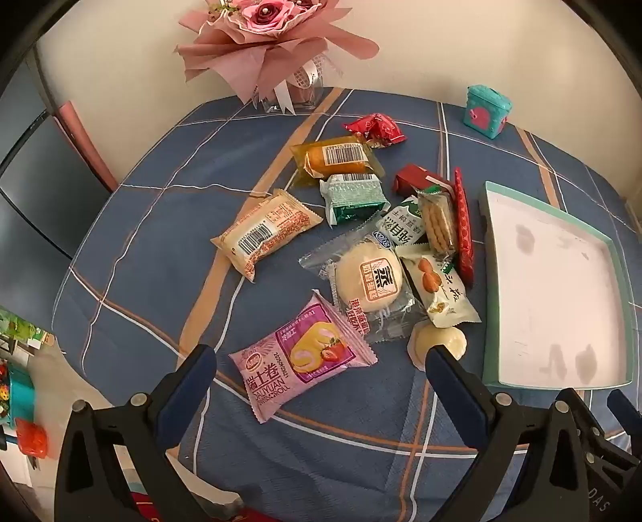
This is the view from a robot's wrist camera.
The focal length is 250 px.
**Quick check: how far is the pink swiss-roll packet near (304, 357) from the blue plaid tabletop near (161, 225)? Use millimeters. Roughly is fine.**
292 mm

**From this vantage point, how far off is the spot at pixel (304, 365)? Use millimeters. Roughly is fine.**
158 mm

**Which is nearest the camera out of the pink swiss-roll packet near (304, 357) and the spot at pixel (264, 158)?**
the pink swiss-roll packet near (304, 357)

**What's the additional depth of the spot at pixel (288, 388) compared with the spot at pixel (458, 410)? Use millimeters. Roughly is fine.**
91 mm

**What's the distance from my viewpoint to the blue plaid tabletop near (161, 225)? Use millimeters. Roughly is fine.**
301 mm

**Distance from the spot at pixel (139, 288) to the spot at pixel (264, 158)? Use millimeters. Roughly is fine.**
255 mm

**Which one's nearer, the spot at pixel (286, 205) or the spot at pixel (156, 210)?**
the spot at pixel (286, 205)

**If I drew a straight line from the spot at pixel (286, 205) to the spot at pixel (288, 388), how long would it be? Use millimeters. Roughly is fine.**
171 mm

